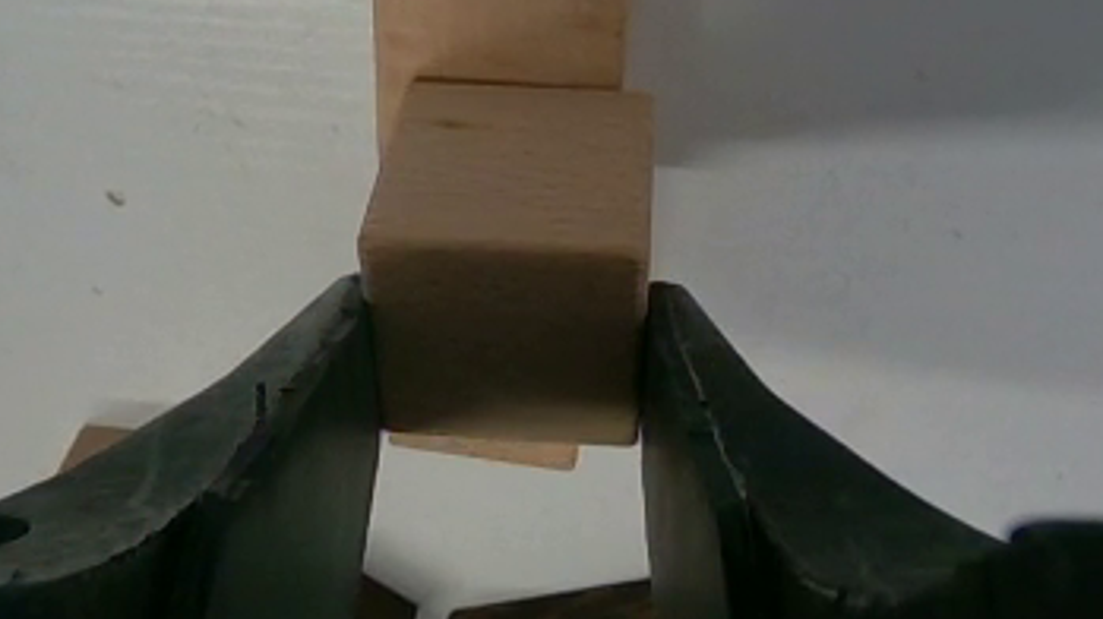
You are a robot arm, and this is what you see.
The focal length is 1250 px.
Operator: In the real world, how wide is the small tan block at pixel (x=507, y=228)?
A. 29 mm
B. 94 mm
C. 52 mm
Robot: A
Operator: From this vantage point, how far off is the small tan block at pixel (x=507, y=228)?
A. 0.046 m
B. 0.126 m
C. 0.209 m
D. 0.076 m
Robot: B
